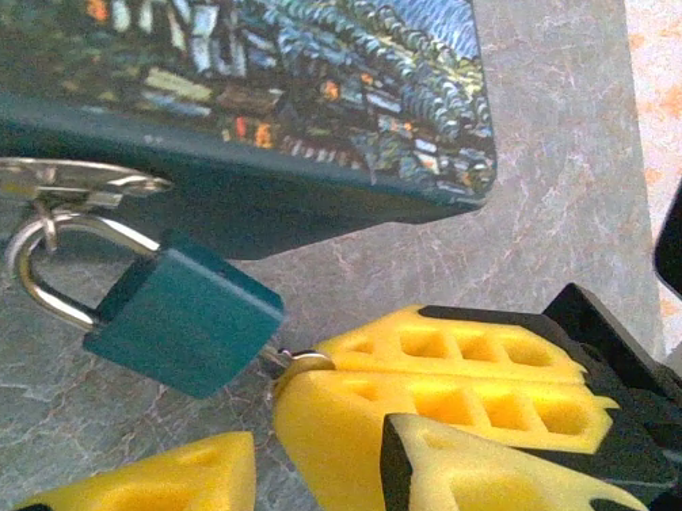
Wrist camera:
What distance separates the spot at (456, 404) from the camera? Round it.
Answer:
About 4 inches.
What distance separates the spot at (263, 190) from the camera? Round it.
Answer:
About 3 inches.
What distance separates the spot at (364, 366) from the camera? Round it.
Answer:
About 4 inches.
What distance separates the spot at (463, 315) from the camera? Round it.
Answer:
About 5 inches.
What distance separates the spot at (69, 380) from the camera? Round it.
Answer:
About 5 inches.
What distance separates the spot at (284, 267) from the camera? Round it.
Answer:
About 7 inches.
